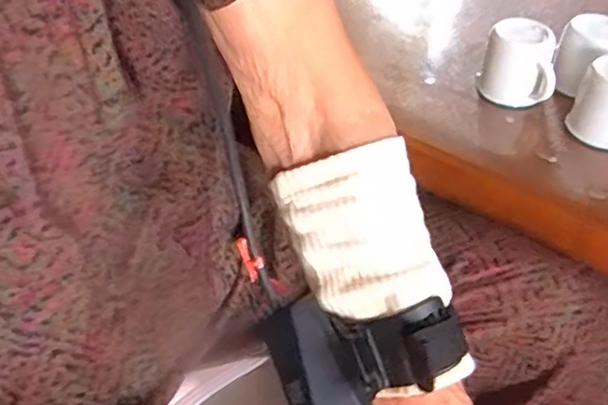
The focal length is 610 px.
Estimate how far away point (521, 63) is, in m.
0.453
